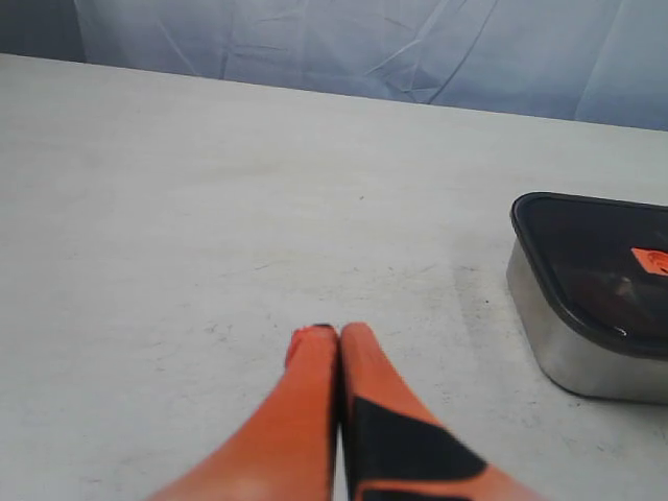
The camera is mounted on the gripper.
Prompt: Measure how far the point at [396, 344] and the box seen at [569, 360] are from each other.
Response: ~0.105 m

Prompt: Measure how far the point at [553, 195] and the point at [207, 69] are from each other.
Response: ~0.516 m

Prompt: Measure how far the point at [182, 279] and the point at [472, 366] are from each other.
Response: ~0.208 m

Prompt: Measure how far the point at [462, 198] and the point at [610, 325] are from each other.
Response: ~0.229 m

